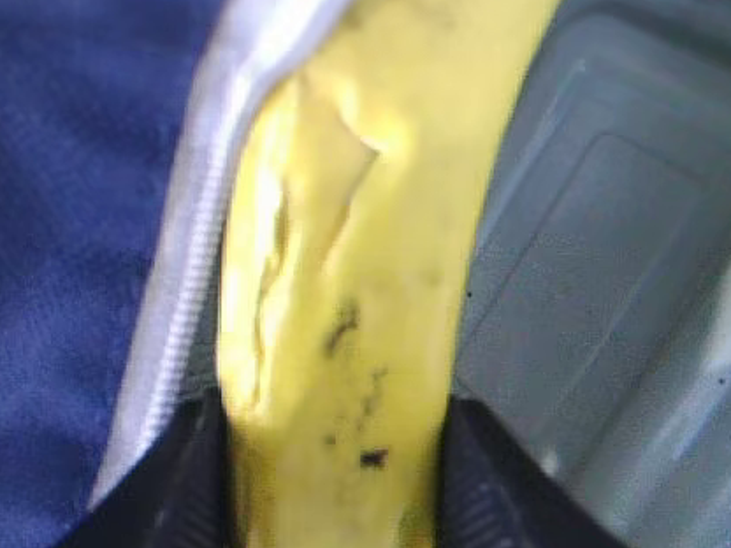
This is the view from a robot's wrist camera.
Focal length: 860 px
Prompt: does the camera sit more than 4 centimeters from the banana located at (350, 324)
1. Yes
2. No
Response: 1

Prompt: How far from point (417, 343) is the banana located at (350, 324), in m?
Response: 0.009 meters

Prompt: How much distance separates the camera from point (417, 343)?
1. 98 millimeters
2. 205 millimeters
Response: 1

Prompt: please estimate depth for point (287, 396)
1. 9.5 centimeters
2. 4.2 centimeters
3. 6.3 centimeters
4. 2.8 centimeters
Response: 1

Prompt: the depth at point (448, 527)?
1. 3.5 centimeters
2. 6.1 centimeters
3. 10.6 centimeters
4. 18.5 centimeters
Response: 3

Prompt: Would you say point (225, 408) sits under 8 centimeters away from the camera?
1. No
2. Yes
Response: 1

